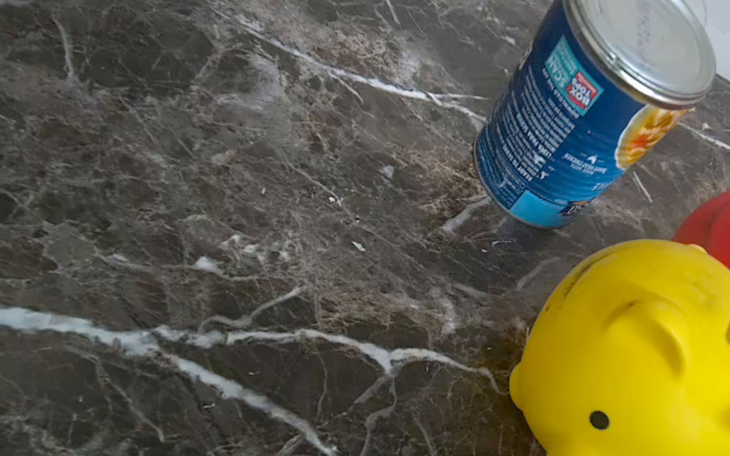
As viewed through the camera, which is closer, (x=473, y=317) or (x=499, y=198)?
(x=473, y=317)

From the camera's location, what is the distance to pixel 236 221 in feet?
0.792

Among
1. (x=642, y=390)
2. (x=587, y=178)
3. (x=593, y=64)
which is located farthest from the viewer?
(x=587, y=178)

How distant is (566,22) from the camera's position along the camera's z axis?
0.203 m

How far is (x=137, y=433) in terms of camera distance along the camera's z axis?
192 millimetres

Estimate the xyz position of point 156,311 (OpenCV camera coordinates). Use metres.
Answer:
(-0.084, 0.034, 0.215)

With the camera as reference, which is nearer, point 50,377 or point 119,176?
point 50,377

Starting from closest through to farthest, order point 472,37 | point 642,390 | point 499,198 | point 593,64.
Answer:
point 642,390 → point 593,64 → point 499,198 → point 472,37

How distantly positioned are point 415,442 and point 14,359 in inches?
6.13

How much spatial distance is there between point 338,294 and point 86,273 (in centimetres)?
10.0

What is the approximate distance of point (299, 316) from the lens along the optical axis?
22.5 cm

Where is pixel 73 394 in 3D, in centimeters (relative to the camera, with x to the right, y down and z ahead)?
(-10.6, 6.0, 19.6)

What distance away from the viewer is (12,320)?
0.673 feet

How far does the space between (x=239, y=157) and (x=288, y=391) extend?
0.376 feet

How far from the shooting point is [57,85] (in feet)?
0.844

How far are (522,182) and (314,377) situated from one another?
14.8 cm

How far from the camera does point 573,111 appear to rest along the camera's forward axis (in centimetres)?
20.9

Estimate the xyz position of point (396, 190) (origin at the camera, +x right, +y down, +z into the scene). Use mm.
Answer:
(20, -19, 269)

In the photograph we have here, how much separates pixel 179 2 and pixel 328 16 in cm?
8.1

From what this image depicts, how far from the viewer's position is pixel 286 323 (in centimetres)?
22.2

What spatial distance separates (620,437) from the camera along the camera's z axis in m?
0.145

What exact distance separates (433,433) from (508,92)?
6.84 inches

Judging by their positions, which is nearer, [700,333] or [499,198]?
[700,333]
